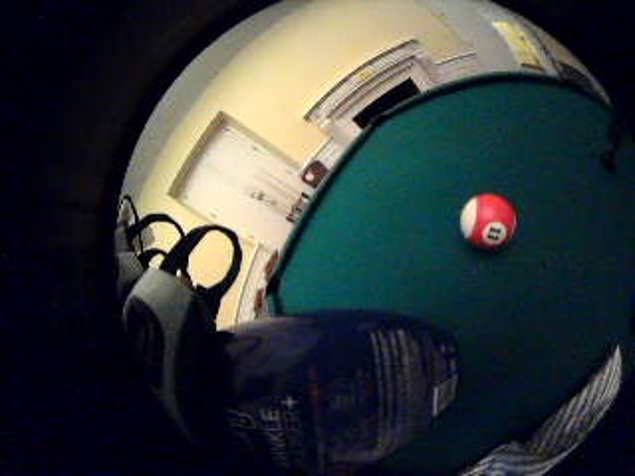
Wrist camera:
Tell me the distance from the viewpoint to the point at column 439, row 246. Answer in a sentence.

Its depth is about 19.5 cm.

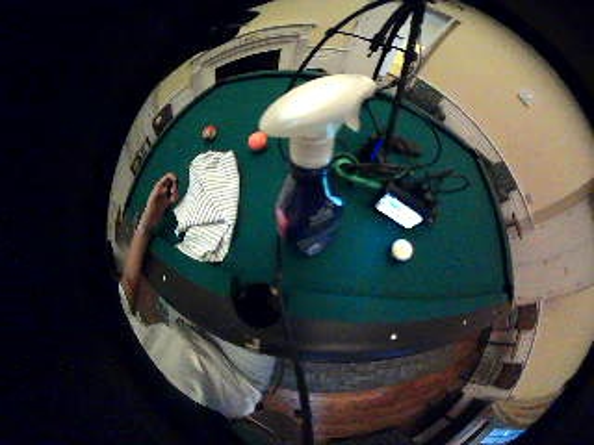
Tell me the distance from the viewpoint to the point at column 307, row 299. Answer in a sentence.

Its depth is about 25.3 cm.

